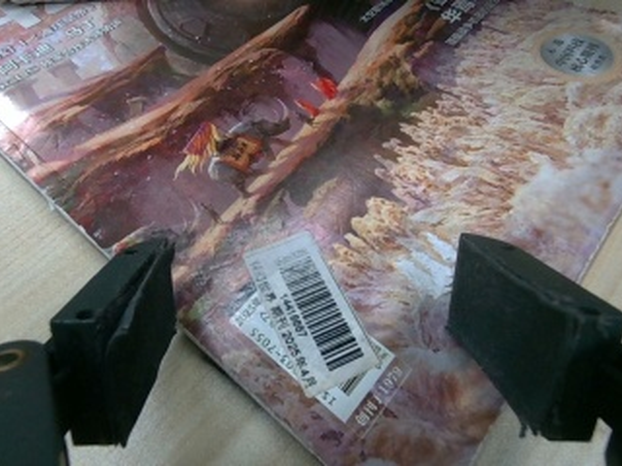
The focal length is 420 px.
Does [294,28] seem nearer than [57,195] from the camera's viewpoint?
No

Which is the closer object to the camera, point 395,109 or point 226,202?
point 226,202

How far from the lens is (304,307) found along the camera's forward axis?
10.4 centimetres

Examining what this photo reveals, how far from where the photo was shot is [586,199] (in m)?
0.126

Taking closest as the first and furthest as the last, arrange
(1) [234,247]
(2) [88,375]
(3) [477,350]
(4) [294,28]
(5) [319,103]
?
(2) [88,375] → (3) [477,350] → (1) [234,247] → (5) [319,103] → (4) [294,28]

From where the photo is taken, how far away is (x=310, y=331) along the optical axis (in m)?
0.102

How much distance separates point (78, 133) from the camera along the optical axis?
0.131 meters

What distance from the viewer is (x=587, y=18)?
17.1cm

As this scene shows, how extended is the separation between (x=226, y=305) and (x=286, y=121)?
0.214 ft

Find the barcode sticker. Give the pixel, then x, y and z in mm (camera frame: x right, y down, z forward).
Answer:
(310,315), at (0, 20, 104)

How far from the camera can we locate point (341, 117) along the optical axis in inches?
5.48

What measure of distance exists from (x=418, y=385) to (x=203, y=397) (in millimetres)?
50

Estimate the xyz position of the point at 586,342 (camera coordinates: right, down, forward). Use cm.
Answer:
(3.9, 1.6, 6.3)

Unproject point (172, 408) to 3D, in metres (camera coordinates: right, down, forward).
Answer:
(-0.033, 0.041, 0.097)

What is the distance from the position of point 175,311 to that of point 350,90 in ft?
0.309

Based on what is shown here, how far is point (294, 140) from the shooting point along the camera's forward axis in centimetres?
13.3

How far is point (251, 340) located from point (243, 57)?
10.6 centimetres

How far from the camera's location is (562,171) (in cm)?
13.1
